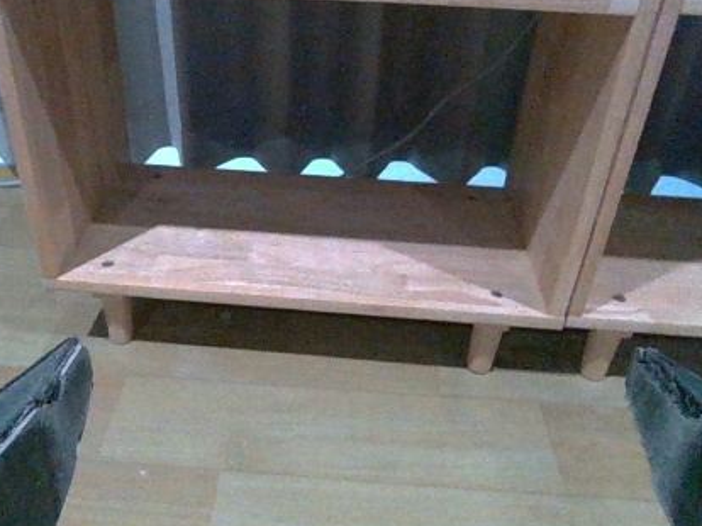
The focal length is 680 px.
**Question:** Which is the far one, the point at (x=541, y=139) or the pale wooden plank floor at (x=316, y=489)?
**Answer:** point at (x=541, y=139)

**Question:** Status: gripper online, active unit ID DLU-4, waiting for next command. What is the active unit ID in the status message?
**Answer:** DLU-4

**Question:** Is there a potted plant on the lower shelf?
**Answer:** No, there isn't

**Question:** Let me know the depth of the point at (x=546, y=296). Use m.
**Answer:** 0.791

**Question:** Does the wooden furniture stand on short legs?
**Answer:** Yes, it does

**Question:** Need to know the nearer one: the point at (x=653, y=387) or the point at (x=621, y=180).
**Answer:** point at (x=653, y=387)

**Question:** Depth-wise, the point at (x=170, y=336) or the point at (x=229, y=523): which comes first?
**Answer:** point at (x=229, y=523)

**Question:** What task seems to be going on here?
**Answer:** Unclear; the gripper faces an empty wooden shelf

